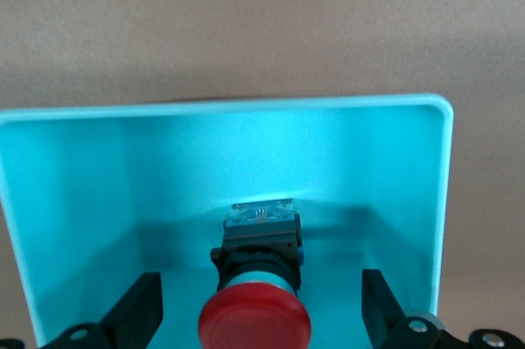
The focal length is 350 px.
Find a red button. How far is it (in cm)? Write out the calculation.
Location: (252, 320)
Endpoints: (199, 321), (310, 321)
Apparent size = 310 - 199 = 111 px
Physical size ≈ 3.7 cm
Distance from the camera = focal length × physical size / apparent size = 350 × 3.7 / 111 = 11.7 cm
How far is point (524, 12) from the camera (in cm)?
16.9
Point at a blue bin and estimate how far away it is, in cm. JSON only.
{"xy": [118, 193], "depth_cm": 17.9}
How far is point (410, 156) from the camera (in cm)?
13.7
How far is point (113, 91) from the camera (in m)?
0.173
